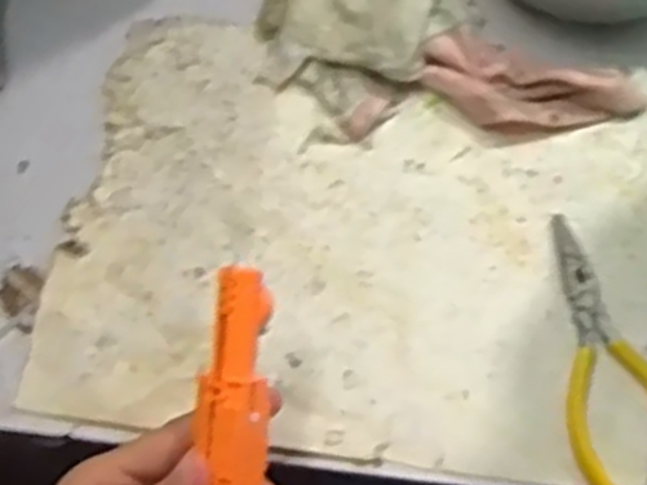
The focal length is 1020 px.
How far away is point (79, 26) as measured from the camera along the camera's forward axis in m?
0.54

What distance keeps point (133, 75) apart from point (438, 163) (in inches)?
6.10

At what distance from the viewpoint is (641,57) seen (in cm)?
49.9

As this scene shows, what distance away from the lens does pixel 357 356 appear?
45.4cm

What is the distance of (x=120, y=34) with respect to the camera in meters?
0.53

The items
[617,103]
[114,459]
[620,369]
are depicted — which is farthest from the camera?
[617,103]

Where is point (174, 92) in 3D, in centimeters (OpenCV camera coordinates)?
(-7.1, -7.2, 51.1)

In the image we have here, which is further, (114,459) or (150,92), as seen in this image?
(150,92)

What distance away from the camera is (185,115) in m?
0.51

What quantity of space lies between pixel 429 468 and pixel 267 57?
0.22 metres

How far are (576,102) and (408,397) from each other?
16.6cm

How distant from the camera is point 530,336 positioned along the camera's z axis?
0.45 metres

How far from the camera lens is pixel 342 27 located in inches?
19.62

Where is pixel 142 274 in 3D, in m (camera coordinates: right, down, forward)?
(-0.081, 0.015, 0.475)

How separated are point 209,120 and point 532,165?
0.513ft

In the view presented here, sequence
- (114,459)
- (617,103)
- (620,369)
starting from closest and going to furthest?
(114,459)
(620,369)
(617,103)

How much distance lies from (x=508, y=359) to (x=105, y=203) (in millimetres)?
200

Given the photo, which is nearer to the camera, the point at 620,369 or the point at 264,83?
the point at 620,369

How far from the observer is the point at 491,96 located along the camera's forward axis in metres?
0.48

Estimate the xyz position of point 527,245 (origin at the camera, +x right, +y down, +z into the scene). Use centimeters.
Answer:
(9.4, 0.1, 46.6)

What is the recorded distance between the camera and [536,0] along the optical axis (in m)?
0.51

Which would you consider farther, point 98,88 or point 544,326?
point 98,88

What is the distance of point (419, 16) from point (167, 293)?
0.17m
